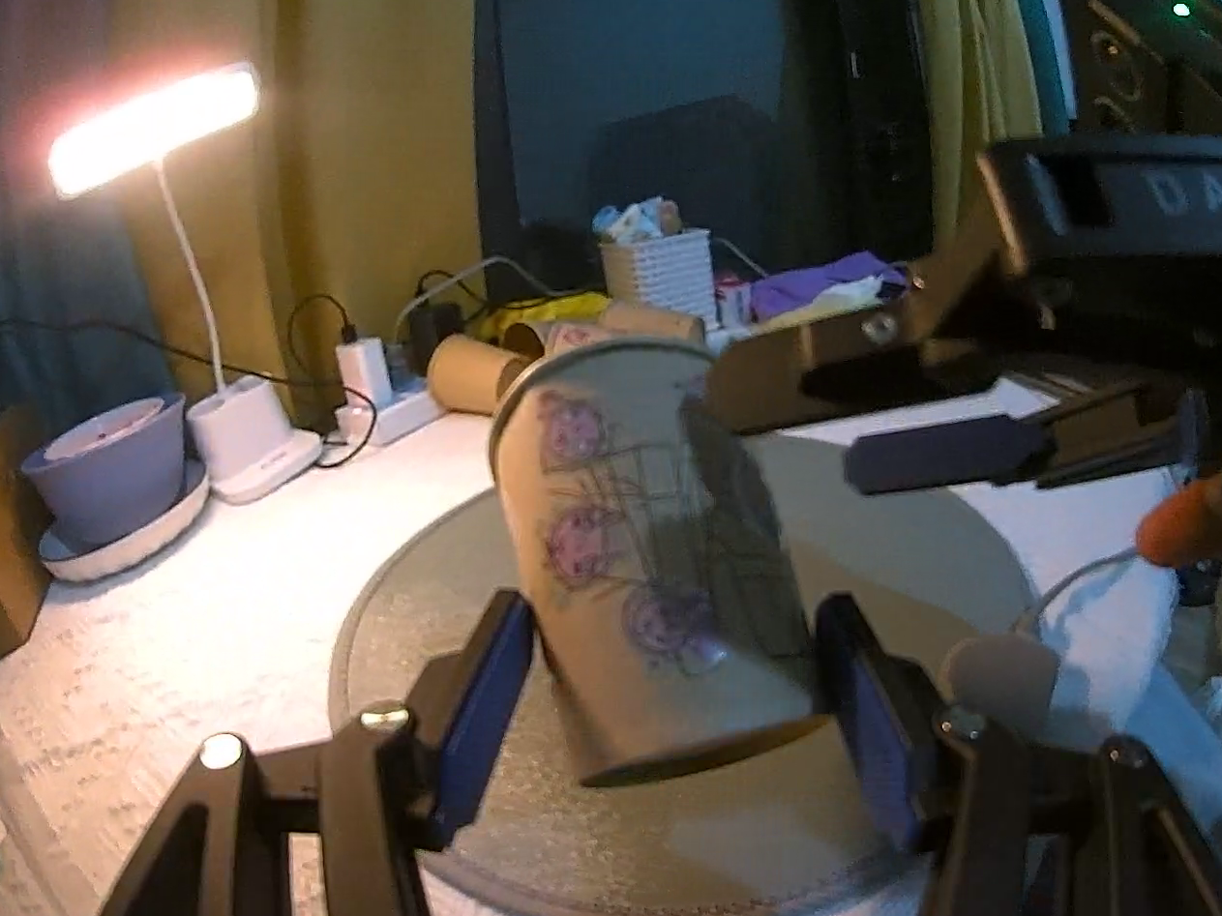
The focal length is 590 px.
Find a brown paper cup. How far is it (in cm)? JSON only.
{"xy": [654, 567], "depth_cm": 10.2}
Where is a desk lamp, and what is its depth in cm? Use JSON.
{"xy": [251, 449], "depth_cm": 40.8}
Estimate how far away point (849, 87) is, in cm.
98.3
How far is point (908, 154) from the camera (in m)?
1.008
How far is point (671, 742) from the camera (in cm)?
8.8
